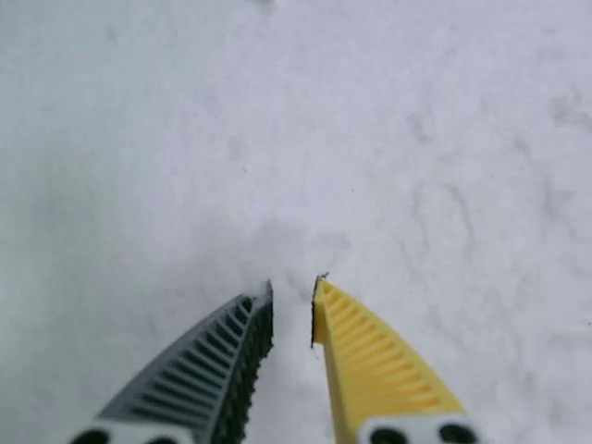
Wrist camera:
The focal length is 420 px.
distance camera to the spot at (251, 365) - 10.2 centimeters
point-to-point distance the spot at (203, 103)–the spot at (434, 261) - 10.8 centimeters
the spot at (183, 285) to the spot at (439, 331) dist - 9.3 centimeters
which farther the spot at (22, 195) or the spot at (434, 261) - the spot at (22, 195)
